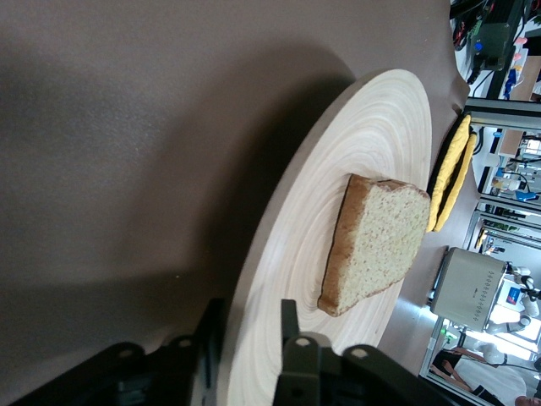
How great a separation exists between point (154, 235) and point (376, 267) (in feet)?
0.72

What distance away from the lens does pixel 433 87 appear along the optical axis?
446mm

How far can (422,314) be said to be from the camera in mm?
1054

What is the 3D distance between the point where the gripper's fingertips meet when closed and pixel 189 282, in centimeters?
4.0

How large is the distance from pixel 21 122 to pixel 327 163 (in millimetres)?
155

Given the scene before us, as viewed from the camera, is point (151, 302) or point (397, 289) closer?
point (151, 302)

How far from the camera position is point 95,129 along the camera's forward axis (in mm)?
112

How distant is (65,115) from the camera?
0.340 ft

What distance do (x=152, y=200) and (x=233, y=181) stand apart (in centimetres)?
4.8

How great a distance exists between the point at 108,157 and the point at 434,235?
0.84 metres

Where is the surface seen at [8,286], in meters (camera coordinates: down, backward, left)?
(0.025, -0.104, 0.084)

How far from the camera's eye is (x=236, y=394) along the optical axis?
0.15 meters

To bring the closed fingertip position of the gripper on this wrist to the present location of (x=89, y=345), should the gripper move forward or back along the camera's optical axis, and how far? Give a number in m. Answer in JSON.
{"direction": "back", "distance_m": 0.033}

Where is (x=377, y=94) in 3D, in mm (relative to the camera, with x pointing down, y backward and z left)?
(-67, -194, -62)

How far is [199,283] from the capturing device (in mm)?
174

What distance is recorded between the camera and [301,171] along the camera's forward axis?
5.37 inches

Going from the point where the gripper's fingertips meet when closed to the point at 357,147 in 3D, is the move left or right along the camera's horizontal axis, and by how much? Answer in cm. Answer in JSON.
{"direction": "right", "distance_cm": 7.0}

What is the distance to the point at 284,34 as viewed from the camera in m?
0.18

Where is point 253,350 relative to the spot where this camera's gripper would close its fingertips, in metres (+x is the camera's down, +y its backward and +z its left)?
(0.017, -0.017, 0.001)

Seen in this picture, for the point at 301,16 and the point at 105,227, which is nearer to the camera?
the point at 105,227

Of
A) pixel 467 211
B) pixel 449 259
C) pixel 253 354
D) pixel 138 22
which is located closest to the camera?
pixel 138 22

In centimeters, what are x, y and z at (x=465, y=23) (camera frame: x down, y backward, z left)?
(-27.0, -47.8, -28.3)

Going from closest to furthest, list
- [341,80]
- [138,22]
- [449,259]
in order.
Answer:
[138,22] → [341,80] → [449,259]

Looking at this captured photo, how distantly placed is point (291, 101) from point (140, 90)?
0.325 feet

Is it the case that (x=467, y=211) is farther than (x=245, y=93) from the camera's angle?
Yes

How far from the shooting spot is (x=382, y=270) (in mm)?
310
